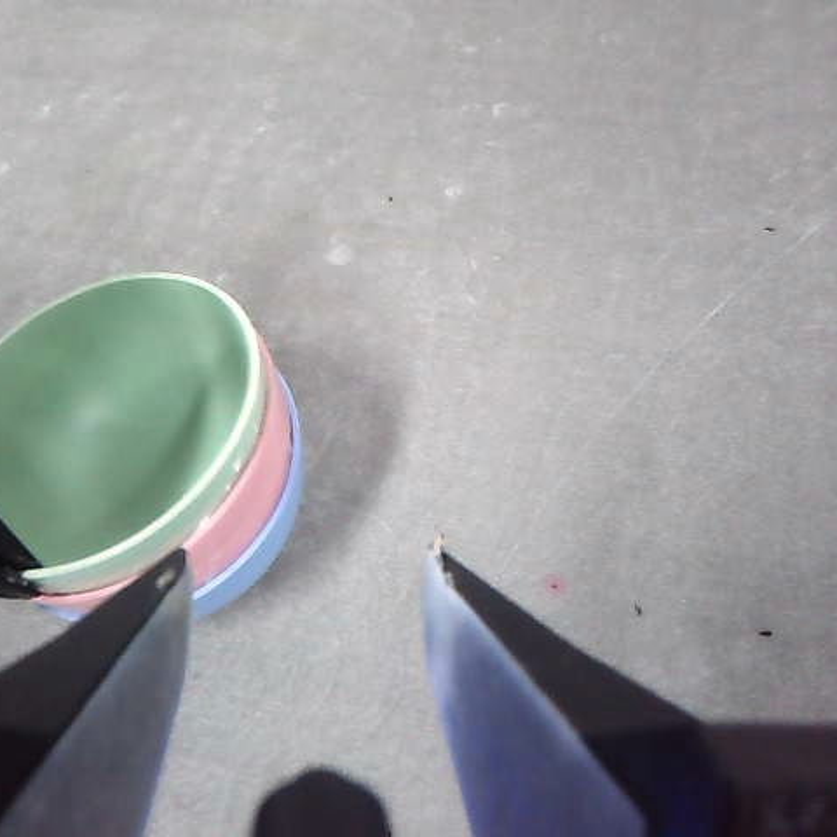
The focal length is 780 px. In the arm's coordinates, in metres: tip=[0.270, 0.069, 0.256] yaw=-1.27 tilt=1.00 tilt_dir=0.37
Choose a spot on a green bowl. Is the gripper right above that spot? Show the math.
Green bowl: at (103, 428)
Where the gripper would land: (361, 815)
Offset right in the image ≈ -0.114 m
Offset up in the image ≈ 0.155 m
Image right, in the arm's axes = (cos(yaw), sin(yaw)) = (cos(-1.27), sin(-1.27)) = (0.296, -0.955)
Image up, in the arm's axes = (-sin(yaw), cos(yaw)) = (0.955, 0.296)
Move = offset right * image right + offset up * image up = -0.114 * (0.296, -0.955) + 0.155 * (0.955, 0.296) = (0.114, 0.155) m
New position = tip + move = (0.270, 0.069) + (0.114, 0.155) = (0.384, 0.224) m
Length of the move = sqrt(0.114^2 + 0.155^2) = 0.192 m
Lined up (within 0.02 m)? 0.192 >= 0.02, so no
